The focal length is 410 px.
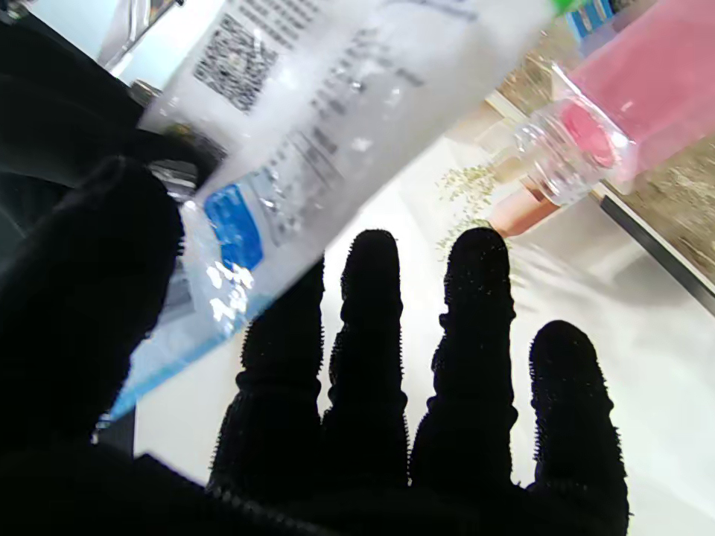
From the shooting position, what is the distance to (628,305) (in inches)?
22.80

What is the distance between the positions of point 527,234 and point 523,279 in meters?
0.08

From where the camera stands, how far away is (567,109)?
19.0 cm

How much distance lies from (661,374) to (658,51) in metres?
0.49

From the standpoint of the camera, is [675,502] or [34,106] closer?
[34,106]

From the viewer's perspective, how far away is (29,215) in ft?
0.47

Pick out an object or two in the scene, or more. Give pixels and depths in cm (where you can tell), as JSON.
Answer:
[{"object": "pink bottle", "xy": [613, 119], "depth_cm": 17.3}, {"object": "pouch", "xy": [321, 112]}]

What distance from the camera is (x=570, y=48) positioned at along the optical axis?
1.341ft

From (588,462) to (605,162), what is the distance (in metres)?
0.14

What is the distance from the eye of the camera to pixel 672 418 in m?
0.50

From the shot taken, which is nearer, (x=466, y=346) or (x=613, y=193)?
(x=466, y=346)

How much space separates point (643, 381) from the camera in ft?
1.75

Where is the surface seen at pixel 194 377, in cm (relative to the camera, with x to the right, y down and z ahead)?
(-41.4, 27.9, 101.2)

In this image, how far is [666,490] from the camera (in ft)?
1.55

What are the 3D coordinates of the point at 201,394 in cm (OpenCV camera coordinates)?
(-38.0, 30.8, 96.8)

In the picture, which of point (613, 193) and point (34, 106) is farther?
point (613, 193)

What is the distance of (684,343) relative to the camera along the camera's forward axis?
1.726 ft

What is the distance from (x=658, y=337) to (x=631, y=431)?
0.13 meters
